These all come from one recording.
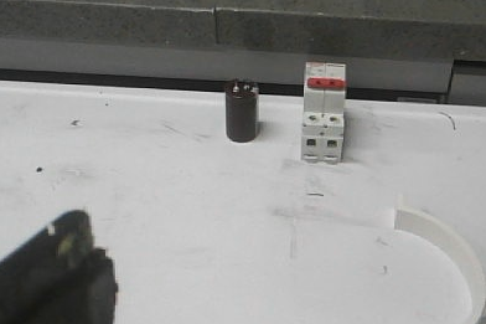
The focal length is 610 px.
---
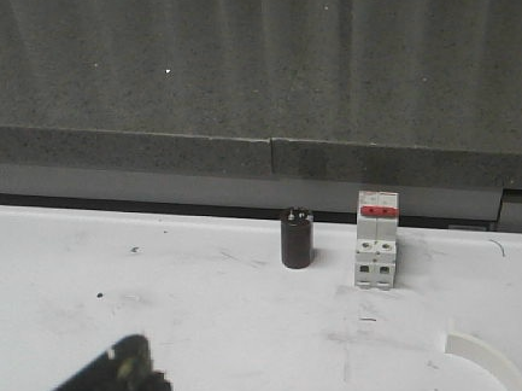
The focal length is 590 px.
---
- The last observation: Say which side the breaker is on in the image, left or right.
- right
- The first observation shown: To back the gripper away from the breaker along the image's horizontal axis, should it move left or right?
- left
